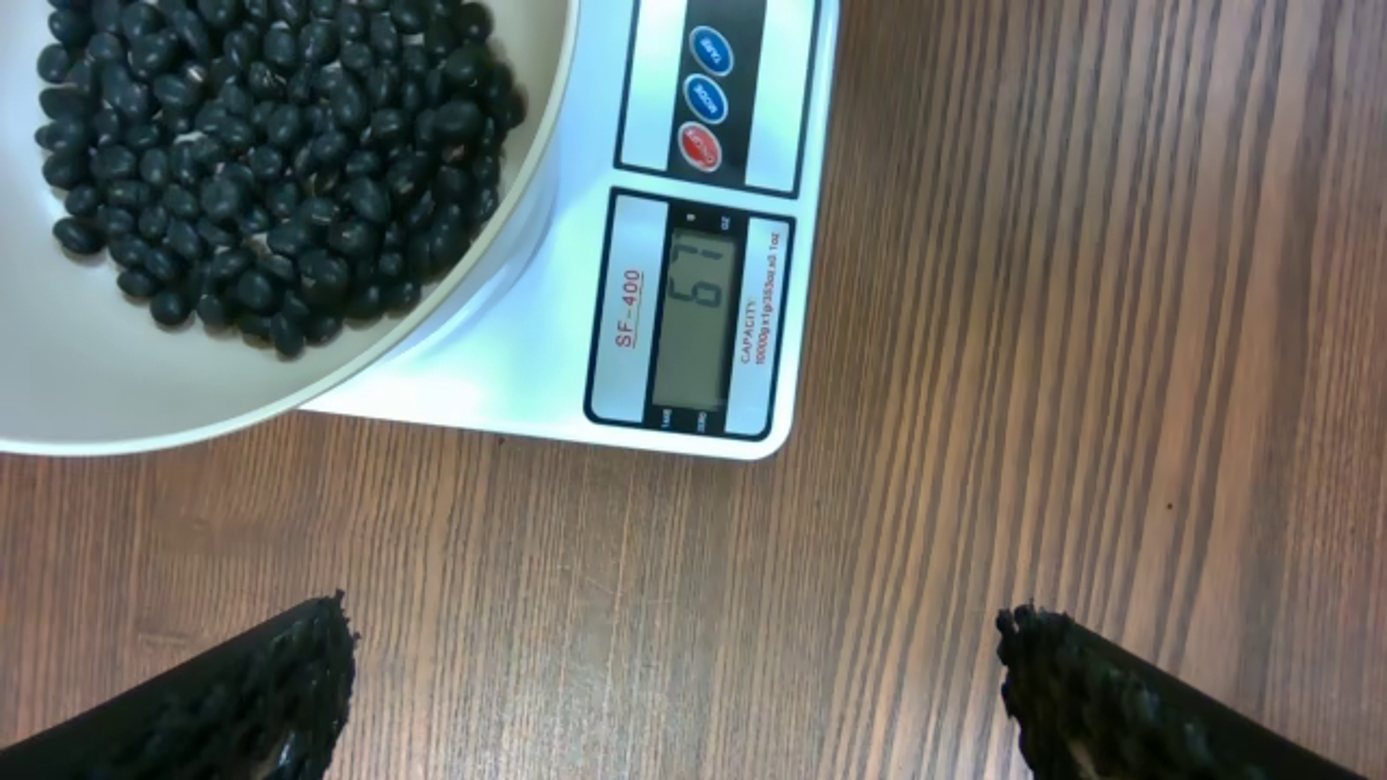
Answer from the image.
Input: Which is closest to the camera between the scale and the bowl? Answer in JSON.
Output: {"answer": "bowl"}
Input: Do you know how wide the display is? In millimetres, please. Roughly is fine. Answer in JSON.
Output: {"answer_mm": 20}
Input: What's the end-to-end length of the display? In millimetres, please. Roughly is fine. Answer in JSON.
Output: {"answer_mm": 52}
